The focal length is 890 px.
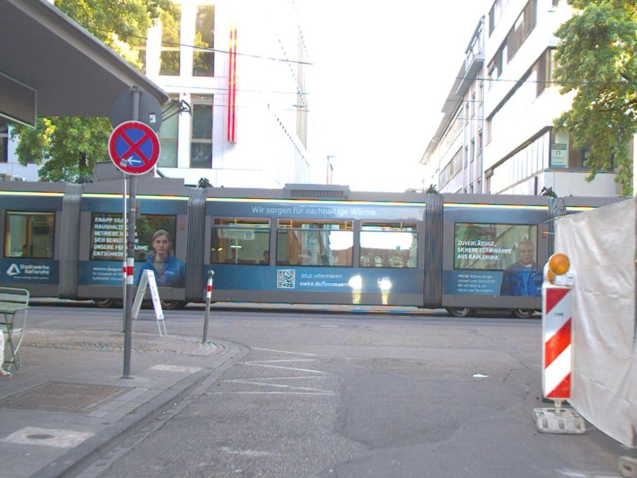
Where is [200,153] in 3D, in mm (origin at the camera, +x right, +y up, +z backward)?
(-4729, 3277, -36104)

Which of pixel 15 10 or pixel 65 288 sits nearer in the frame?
pixel 15 10

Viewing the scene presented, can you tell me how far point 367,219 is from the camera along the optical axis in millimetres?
24472

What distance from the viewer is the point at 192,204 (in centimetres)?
2488

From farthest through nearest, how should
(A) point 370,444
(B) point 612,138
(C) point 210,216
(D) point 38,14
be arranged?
1. (B) point 612,138
2. (C) point 210,216
3. (D) point 38,14
4. (A) point 370,444

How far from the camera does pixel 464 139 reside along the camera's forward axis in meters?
66.6

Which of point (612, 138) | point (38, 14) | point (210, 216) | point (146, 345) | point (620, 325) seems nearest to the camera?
point (620, 325)

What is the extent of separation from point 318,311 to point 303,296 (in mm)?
2454

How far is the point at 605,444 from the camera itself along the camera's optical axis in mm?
7499

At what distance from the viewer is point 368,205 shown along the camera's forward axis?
975 inches

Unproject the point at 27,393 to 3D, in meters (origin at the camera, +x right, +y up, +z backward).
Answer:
(-3.00, -1.52, -9.42)

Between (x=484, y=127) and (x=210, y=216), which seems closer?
(x=210, y=216)

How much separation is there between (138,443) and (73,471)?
1.32 m

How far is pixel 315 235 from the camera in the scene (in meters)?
24.5

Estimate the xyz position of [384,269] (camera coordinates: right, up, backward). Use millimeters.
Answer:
(1823, -798, -24433)

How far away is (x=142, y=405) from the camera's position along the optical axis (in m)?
9.11

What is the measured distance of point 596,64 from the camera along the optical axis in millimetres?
27692

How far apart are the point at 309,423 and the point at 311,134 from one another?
55295mm

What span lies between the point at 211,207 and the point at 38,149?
8.31 meters

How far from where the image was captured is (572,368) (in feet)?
27.2

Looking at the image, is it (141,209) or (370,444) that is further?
(141,209)

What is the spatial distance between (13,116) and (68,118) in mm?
2879

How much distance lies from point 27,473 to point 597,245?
493 cm
